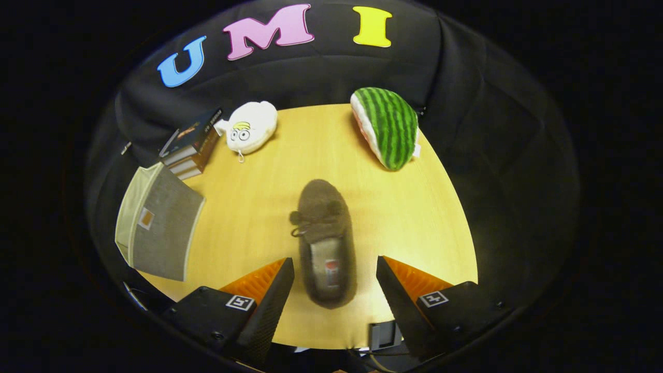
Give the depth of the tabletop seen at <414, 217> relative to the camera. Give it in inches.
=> Approximately 11.6 inches
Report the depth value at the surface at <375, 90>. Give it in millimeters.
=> Approximately 357 millimeters
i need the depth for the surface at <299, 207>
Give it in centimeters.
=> Approximately 26.2 centimeters
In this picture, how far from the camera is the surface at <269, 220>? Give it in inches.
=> Approximately 12.3 inches
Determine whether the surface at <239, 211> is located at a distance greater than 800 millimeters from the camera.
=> Nope
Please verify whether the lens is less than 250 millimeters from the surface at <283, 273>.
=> Yep
